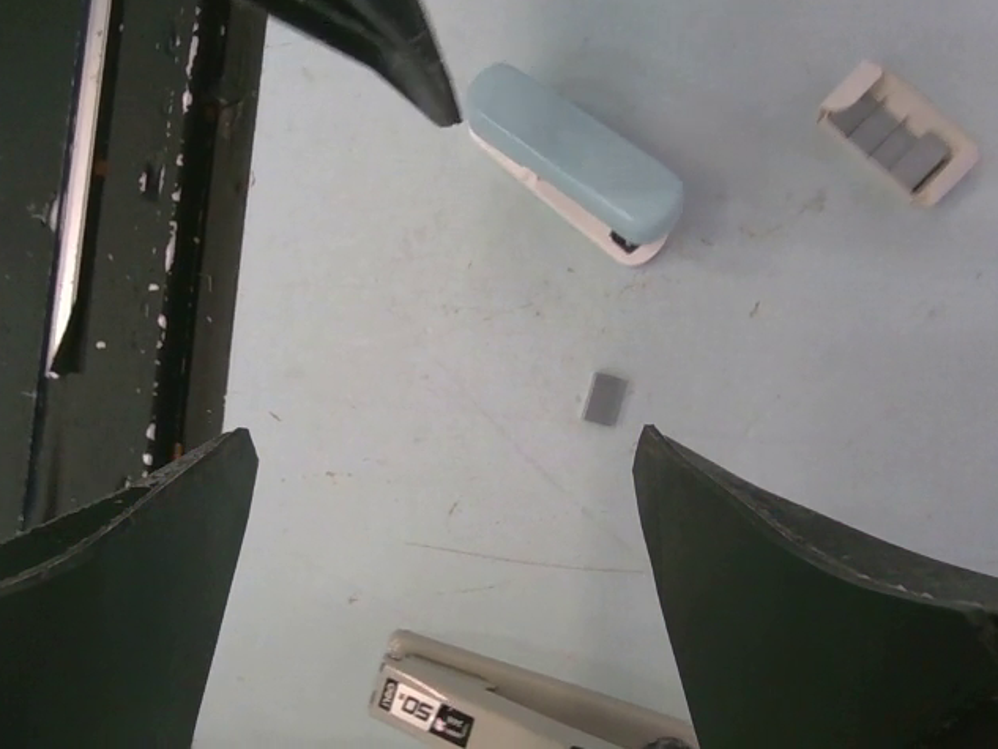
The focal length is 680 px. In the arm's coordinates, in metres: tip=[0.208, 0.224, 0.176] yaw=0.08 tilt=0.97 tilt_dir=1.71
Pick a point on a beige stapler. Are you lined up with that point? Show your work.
Beige stapler: pixel (516, 710)
Going straight down, the gripper lands at: (473, 435)
Error right in the picture: about 0.019 m
Error up in the picture: about -0.109 m
Picture right, in the arm's axes = (cos(yaw), sin(yaw)) = (cos(0.08), sin(0.08)) = (0.997, 0.080)
Picture up, in the arm's axes = (-sin(yaw), cos(yaw)) = (-0.080, 0.997)
Move = error right * picture right + error up * picture up = 0.019 * (0.997, 0.080) + (-0.109) * (-0.080, 0.997) = (0.028, -0.107) m
New position = tip + move = (0.208, 0.224) + (0.028, -0.107) = (0.236, 0.117) m
Distance to move = sqrt(0.028^2 + (-0.107)^2) = 0.111 m
Lined up (within 0.02 m)? 0.111 >= 0.02, so no
